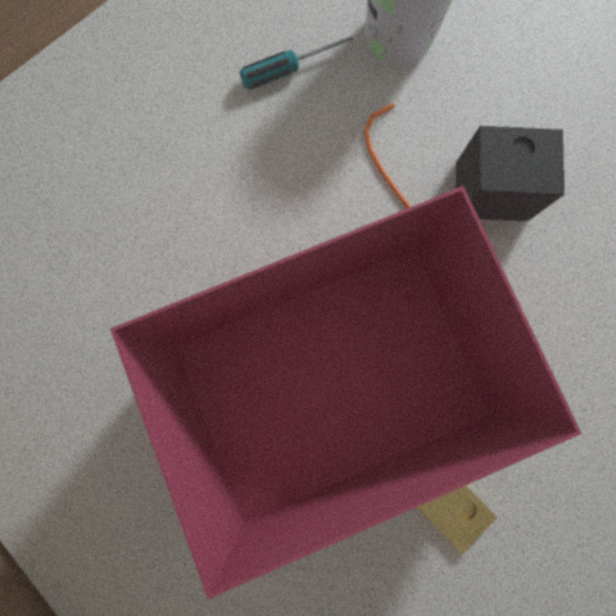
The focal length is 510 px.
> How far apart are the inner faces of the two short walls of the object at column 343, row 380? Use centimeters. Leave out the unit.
24.6
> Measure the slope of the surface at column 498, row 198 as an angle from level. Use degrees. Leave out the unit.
90
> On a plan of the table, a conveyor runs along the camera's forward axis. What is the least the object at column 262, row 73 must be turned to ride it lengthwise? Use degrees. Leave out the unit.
69
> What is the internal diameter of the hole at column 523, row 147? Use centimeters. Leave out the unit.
2.0
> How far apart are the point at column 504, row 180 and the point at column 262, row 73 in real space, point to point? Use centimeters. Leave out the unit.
25.5
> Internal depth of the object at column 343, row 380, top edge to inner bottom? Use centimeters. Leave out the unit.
15.4
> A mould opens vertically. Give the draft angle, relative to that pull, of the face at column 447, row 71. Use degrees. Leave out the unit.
90
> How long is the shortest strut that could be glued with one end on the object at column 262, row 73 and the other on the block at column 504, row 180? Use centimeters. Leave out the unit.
16.2
